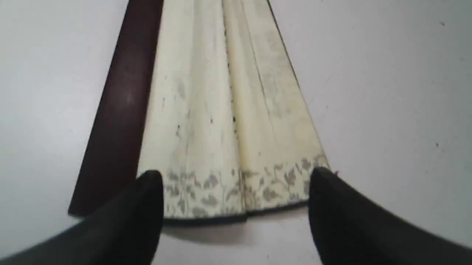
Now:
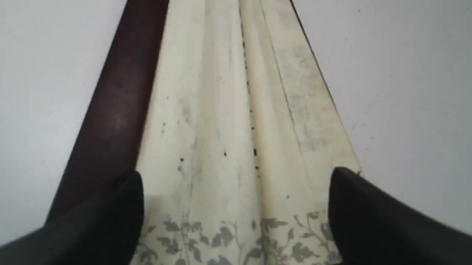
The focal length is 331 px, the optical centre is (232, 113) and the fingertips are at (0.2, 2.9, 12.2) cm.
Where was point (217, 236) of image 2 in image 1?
[206, 181]
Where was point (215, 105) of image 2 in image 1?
[203, 81]
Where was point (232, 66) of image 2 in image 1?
[216, 51]
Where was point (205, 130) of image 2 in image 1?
[196, 104]
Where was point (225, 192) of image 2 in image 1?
[212, 150]
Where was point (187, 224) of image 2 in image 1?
[185, 174]
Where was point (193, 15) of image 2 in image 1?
[184, 7]
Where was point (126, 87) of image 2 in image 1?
[133, 69]
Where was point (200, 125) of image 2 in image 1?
[192, 100]
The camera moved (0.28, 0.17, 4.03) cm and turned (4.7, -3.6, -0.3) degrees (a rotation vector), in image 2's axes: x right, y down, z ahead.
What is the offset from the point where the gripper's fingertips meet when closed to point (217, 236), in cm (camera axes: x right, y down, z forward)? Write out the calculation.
Match in image 1: (206, 181)
Lens distortion: small
Without the rotation = (206, 181) rotated by (-4.7, 3.6, 0.3) degrees = (226, 210)
Disparity in y = 210 - 236 = -26 px
Pixels from centre = 210 - 113 = 97 px
Depth = (focal length * move down - pixels from centre * move ahead) / disparity = (331 * 0.17 - 97 * 4.03) / (-26) = (56.27 - 390.91) / (-26) = -334.64 / (-26) = 12.9 cm
Right of the camera = (x - centre x) * depth / focal length = (217 - 232) * 12.9 / 331 = -0.6 cm
Down from the camera = (y - centre y) * depth / focal length = (236 - 113) * 12.9 / 331 = 4.8 cm
From the fingertips = (right, down, depth) - fingertips = (-0.6, 4.8, 12.9) - (0.2, 2.9, 12.2) = (-0.8, 1.9, 0.7) cm
Between the fingers? no
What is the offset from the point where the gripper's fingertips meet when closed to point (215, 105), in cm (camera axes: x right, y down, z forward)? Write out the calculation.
Match in image 1: (203, 81)
Lens distortion: small
Without the rotation = (203, 81) rotated by (-4.7, 3.6, 0.3) degrees = (224, 108)
Disparity in x = 224 - 215 = 9 px, too small to triangulate
Estimated depth: about 15.1 cm
Right of the camera = (x - centre x) * depth / focal length = (215 - 232) * 15.1 / 331 = -0.8 cm
Down from the camera = (y - centre y) * depth / focal length = (105 - 113) * 15.1 / 331 = -0.4 cm
From the fingertips = (right, down, depth) - fingertips = (-0.8, -0.4, 15.1) - (0.2, 2.9, 12.2) = (-1.0, -3.3, 2.9) cm
Between the fingers? no
